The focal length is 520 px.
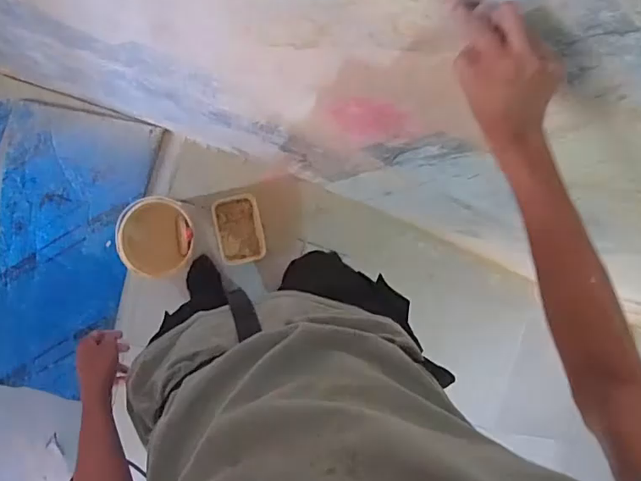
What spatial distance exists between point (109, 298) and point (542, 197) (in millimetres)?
1173

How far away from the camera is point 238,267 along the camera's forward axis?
4.548ft

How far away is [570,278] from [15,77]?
1.354 meters

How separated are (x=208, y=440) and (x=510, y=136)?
332 mm

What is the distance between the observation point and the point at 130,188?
1.300 meters

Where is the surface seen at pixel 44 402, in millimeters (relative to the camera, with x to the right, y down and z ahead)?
(-810, 435, 1300)

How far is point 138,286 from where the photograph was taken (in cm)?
131.7

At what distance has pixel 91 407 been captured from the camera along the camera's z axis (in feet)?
1.693

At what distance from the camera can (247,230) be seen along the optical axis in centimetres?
137.8

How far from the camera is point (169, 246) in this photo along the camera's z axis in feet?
4.211

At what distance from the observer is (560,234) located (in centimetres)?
40.1

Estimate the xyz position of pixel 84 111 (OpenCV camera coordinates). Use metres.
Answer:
(-0.623, -0.349, 1.245)

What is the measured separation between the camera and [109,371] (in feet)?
1.934

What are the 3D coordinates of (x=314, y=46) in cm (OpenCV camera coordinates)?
(-1.1, -23.9, 61.4)

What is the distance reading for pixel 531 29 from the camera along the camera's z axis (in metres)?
0.376
